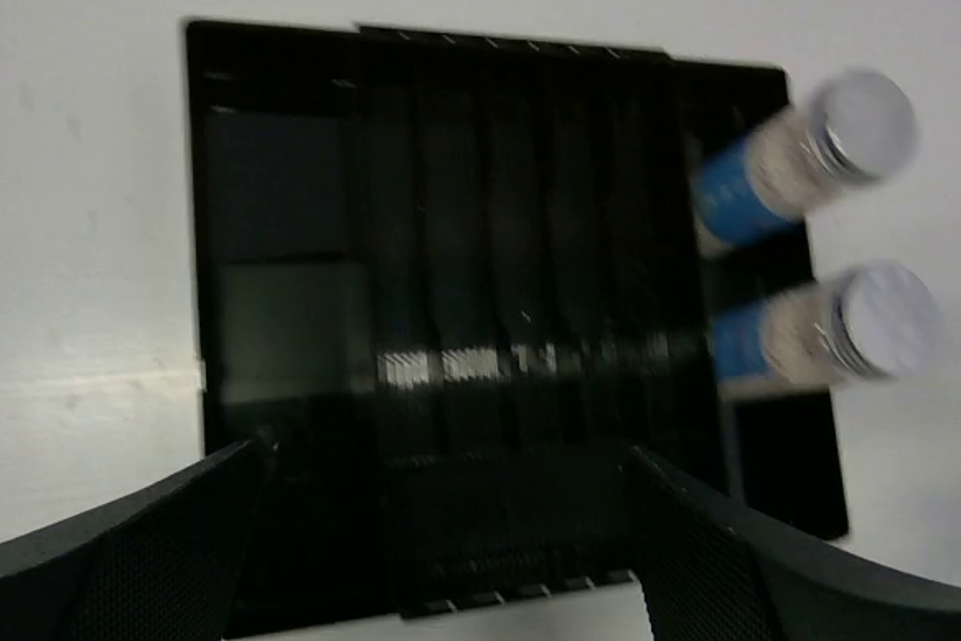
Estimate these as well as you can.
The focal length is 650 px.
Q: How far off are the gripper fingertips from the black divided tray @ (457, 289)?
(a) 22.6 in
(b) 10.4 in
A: b
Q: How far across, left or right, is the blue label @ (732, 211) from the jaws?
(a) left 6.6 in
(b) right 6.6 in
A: b
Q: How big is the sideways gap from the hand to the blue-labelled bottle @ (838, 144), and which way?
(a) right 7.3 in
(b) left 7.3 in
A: a
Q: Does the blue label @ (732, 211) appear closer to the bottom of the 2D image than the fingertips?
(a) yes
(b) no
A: b
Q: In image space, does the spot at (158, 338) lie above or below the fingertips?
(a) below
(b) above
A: b
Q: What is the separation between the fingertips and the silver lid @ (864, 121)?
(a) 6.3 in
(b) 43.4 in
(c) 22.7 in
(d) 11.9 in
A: d
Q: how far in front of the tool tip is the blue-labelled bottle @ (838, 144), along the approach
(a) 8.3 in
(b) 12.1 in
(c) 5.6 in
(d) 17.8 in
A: a
